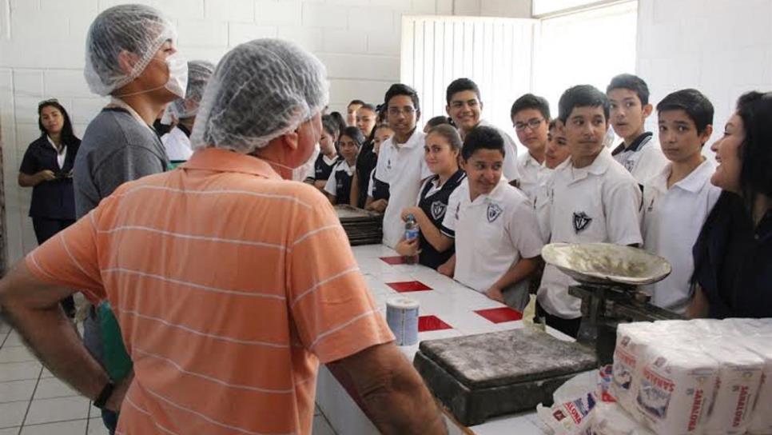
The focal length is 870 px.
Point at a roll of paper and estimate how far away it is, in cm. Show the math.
Pixel: (403, 319)
Opposite edges: (398, 296), (408, 345)
Apparent size = √((408 − 398)² + (345 − 296)²) = 50 px
True size ≈ 15.2 cm
Depth = focal length × true size / apparent size = 870 × 15.2 / 50 = 264.5 cm
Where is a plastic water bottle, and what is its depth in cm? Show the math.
Pixel: (411, 236)
Opposite edges: (411, 214), (411, 264)
Apparent size = 264 − 214 = 50 px
True size ≈ 21.2 cm
Depth = focal length × true size / apparent size = 870 × 21.2 / 50 = 368.9 cm
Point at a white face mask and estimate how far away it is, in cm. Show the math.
Pixel: (304, 165)
Opposite edges: (287, 178), (320, 132)
Apparent size = √((320 − 287)² + (178 − 132)²) = 57 px
True size ≈ 13.2 cm
Depth = focal length × true size / apparent size = 870 × 13.2 / 57 = 201.5 cm
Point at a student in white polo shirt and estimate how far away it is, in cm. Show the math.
Pixel: (586, 200)
Opposite edges: (570, 334), (598, 92)
Apparent size = √((598 − 570)² + (334 − 92)²) = 244 px
True size ≈ 87.5 cm
Depth = focal length × true size / apparent size = 870 × 87.5 / 244 = 312.0 cm
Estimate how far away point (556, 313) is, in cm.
312.9
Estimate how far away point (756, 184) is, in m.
2.281
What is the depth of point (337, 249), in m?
1.646
